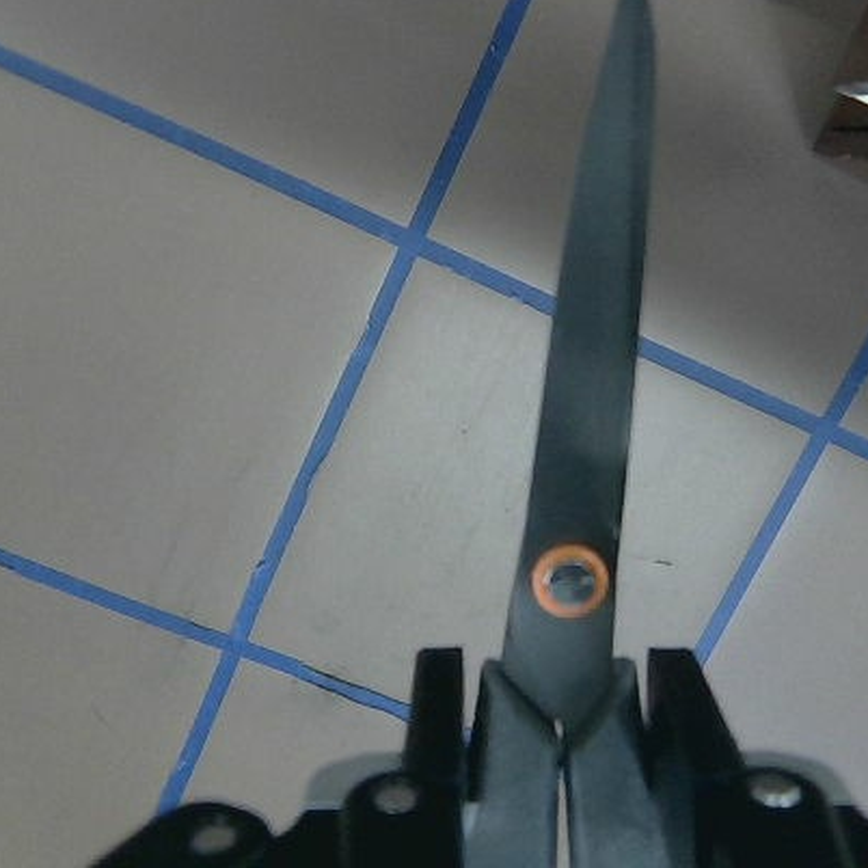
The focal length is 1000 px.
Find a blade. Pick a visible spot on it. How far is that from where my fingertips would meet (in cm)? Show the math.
Where the fingertips would meet: at (553, 711), depth ~ 16.0 cm
Blade: at (553, 651), depth ~ 14.2 cm
Forward = object depth - fingertip depth = 14.2 - 16.0 = -1.8 cm
Right of the fingertips ~ -0.1 cm
Down from the fingertips ~ -1.5 cm
Distance = sqrt(forward**2 + right**2 + down**2) = sqrt((-1.8)**2 + (-0.1)**2 + (-1.5)**2) = 2.3 cm
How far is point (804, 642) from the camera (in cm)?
55.6
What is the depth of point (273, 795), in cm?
56.5
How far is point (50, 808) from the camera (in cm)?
56.1
